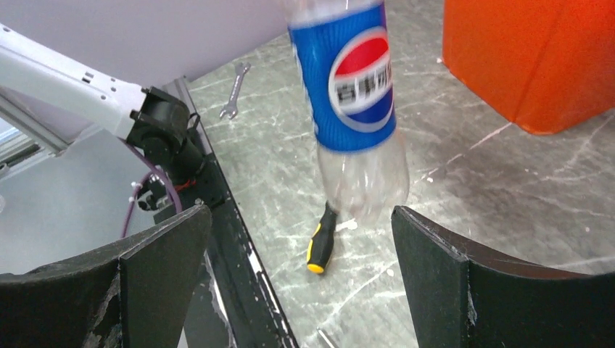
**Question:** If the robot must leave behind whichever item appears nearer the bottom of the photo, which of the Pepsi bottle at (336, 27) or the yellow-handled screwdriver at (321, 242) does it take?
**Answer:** the Pepsi bottle

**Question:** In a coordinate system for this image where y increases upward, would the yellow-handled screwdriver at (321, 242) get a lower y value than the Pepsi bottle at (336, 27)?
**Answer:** yes

